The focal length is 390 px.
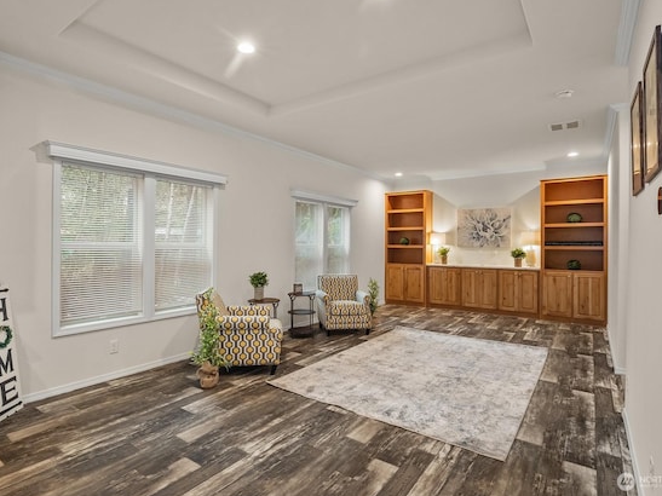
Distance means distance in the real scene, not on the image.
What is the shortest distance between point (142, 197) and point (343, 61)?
93.6 inches

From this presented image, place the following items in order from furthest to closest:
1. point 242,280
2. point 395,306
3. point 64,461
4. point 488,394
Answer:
point 395,306 → point 242,280 → point 488,394 → point 64,461

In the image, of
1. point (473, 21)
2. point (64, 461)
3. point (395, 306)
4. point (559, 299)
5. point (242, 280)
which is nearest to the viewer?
point (64, 461)

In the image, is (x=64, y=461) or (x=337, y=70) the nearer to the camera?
(x=64, y=461)

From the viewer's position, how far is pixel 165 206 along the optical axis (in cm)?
412

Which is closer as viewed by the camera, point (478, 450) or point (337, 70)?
point (478, 450)

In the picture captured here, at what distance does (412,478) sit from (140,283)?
3.10 m

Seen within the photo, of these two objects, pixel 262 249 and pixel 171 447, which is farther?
pixel 262 249

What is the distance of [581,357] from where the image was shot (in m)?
4.51

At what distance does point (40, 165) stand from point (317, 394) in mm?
3005

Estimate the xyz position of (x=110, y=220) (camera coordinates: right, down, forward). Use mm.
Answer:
(-2126, -263, 3657)

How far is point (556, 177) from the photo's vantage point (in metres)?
6.97

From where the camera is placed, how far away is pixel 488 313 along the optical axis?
7.15 metres

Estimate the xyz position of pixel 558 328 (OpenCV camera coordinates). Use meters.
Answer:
(3.47, 1.23, 6.02)

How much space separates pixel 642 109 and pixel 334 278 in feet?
14.7

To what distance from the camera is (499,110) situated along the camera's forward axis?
4179mm

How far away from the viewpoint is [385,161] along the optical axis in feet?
21.9

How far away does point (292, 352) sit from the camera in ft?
15.0

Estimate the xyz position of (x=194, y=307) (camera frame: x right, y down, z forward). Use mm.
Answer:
(-1562, 681, 4358)

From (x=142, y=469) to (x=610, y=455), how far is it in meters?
2.82

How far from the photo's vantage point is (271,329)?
3.84 metres

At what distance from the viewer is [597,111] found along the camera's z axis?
422 centimetres

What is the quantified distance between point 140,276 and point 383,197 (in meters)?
5.44
